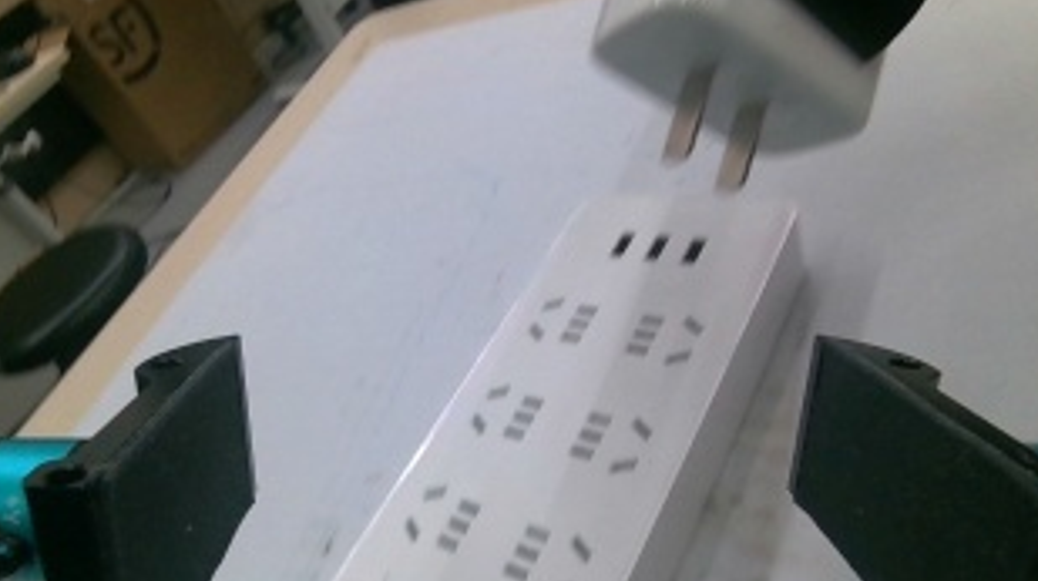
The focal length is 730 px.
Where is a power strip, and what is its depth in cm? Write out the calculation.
Location: (569, 485)
Endpoints: (449, 406), (692, 528)
Apparent size = √((692 − 449)² + (528 − 406)²) = 272 px
True size ≈ 8.9 cm
Distance from the camera = focal length × true size ÷ apparent size = 730 × 8.9 ÷ 272 = 23.9 cm
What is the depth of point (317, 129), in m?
0.540
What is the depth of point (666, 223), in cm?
27.5
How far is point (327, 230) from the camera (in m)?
0.435
